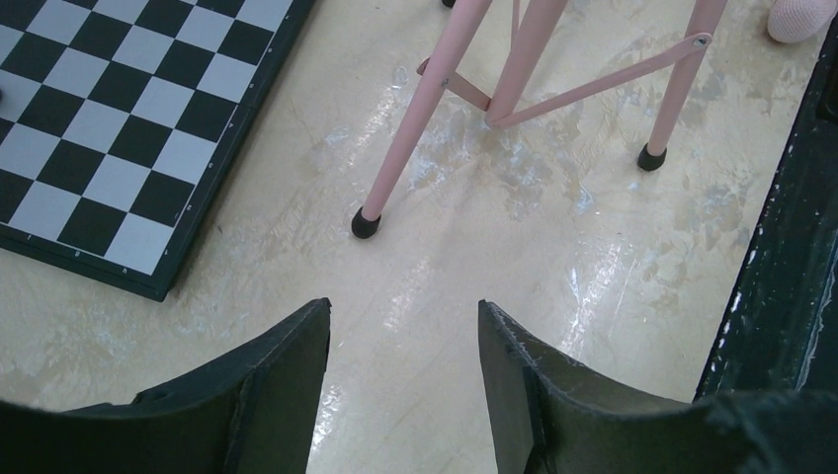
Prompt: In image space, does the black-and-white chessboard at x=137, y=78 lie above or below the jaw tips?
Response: above

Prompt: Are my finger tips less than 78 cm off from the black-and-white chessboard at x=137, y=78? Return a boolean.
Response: true

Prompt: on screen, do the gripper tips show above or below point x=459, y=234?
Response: below

